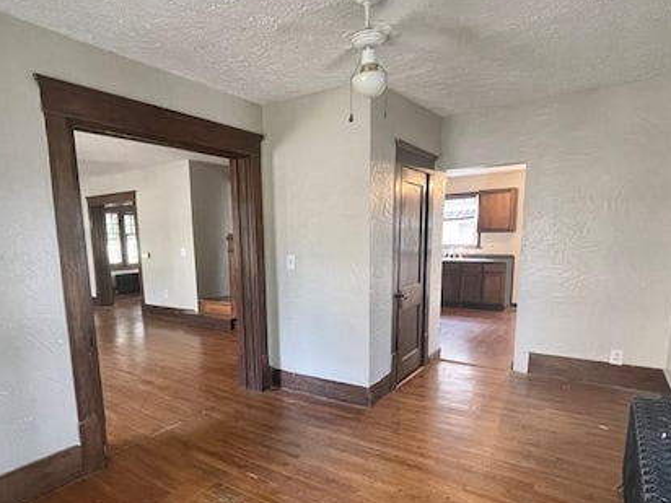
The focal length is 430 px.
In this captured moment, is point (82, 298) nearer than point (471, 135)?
Yes

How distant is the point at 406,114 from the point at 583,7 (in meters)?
1.56

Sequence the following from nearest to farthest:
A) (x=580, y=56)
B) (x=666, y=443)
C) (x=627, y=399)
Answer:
1. (x=666, y=443)
2. (x=580, y=56)
3. (x=627, y=399)

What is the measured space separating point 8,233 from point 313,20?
1.82 meters

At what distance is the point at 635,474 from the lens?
176 centimetres

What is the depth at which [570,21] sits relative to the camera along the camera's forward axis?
2490 mm

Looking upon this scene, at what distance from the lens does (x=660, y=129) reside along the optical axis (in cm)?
362

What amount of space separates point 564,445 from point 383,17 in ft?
9.02

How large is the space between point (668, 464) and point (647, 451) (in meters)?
0.10

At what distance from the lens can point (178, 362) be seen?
4466 mm

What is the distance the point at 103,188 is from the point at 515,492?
24.6 feet

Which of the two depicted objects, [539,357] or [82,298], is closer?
[82,298]

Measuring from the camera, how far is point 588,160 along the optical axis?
3.86 m

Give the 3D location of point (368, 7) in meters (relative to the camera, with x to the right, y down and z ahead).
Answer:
(0.13, -1.07, 2.11)

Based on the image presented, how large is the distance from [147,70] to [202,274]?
403 cm

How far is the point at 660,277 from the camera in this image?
366 cm

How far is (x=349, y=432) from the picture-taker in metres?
2.92

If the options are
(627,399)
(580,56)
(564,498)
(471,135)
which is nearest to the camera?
(564,498)

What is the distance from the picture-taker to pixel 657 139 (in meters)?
3.64

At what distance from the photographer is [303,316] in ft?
11.9

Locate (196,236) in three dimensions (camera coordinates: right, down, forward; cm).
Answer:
(-209, -18, 625)

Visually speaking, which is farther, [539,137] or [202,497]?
[539,137]

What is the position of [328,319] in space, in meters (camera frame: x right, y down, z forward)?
(-0.08, 0.58, 3.49)
